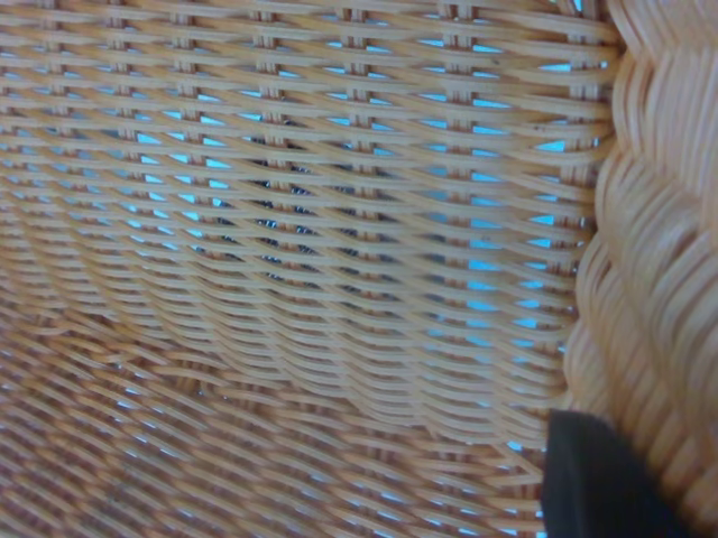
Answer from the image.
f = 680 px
Tell me how far into the scene the spot at <632, 500> sits, measured from the camera. I need it in inches. No need to be exact.
=> 3 in
Depth estimate for the spot at <629, 501>, please. I need it in inches. No need to be exact.
=> 3 in
What depth would a depth sensor at the camera report for the spot at <632, 516> (inches)? No need to be exact.
=> 3 in
